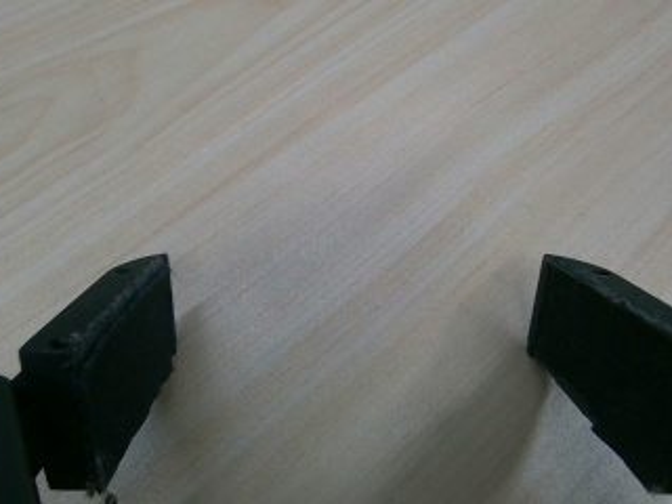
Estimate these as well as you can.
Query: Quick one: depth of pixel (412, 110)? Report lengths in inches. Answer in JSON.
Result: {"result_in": 5.4}
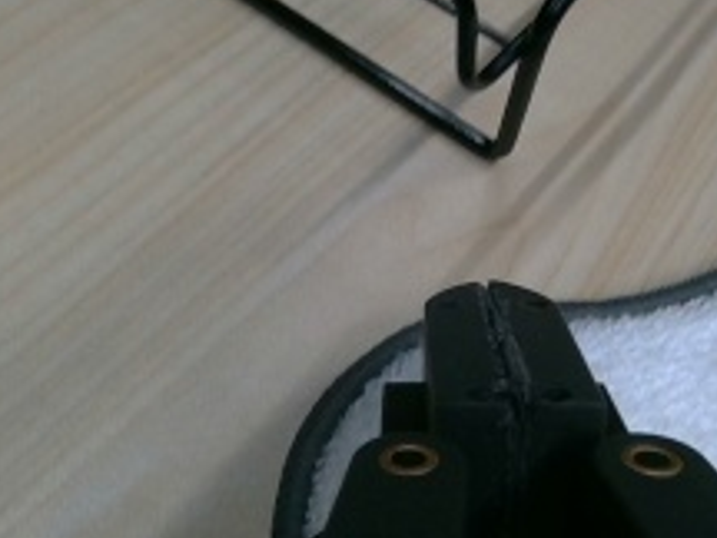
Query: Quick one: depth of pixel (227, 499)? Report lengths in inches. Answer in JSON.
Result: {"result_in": 4.8}
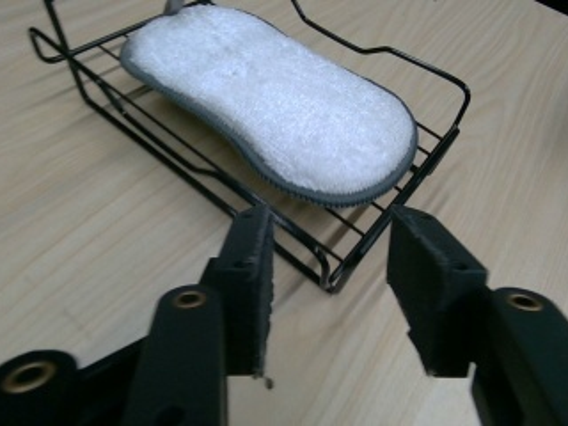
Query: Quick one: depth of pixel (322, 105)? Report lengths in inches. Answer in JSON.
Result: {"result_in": 7.6}
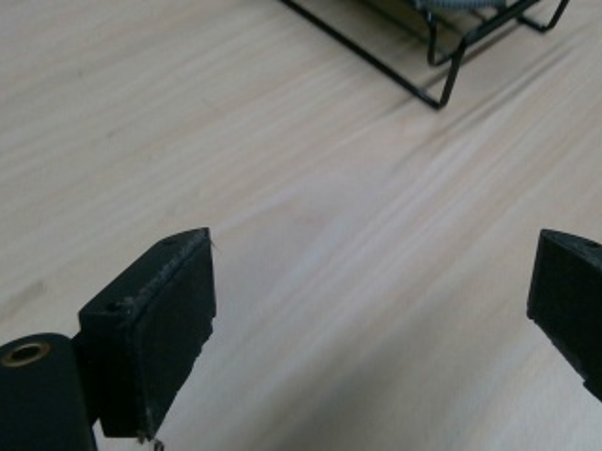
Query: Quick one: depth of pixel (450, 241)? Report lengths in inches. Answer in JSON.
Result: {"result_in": 6.7}
